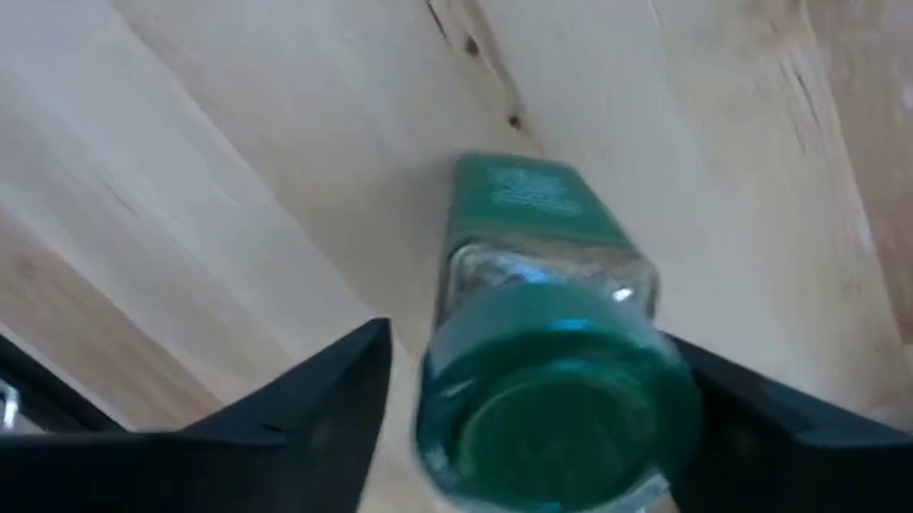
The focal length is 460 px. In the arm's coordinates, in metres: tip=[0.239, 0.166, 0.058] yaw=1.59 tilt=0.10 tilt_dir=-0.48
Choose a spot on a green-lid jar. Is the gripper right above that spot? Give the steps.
Green-lid jar: at (548, 385)
Where the gripper would land: (509, 336)
Offset right in the image ≈ 0.003 m
Offset up in the image ≈ 0.020 m, ignoring height (the point only appears below the landing spot because of the viewpoint)
Image right, in the arm's axes = (cos(yaw), sin(yaw)) = (cos(1.59), sin(1.59)) = (-0.019, 1.000)
Image up, in the arm's axes = (-sin(yaw), cos(yaw)) = (-1.000, -0.019)
Move = offset right × image right + offset up × image up = 0.003 × (-0.019, 1.000) + 0.020 × (-1.000, -0.019) = (-0.020, 0.003) m
Target = tip + move = (0.239, 0.166) + (-0.020, 0.003) = (0.219, 0.169) m
Distance to move = √((-0.020)² + 0.003²) = 0.02022 m
Lined up (within 0.02 m)? 0.02022 ≥ 0.02, so no
